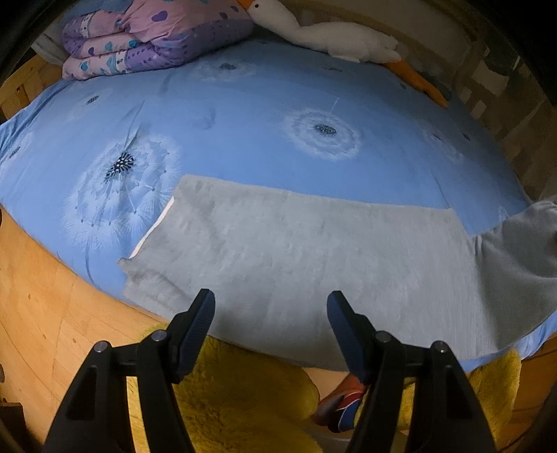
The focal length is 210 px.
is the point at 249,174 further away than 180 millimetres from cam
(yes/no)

Yes.

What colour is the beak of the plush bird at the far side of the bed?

The plush bird's beak is orange.

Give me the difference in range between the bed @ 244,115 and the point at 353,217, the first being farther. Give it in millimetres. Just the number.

84

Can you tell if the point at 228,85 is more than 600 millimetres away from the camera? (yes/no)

No.

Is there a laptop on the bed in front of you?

No, there is no laptop on the bed.

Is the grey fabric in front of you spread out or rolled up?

Spread out

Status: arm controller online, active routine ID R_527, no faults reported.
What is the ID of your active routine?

R_527

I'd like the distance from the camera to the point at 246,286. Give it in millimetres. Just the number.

171

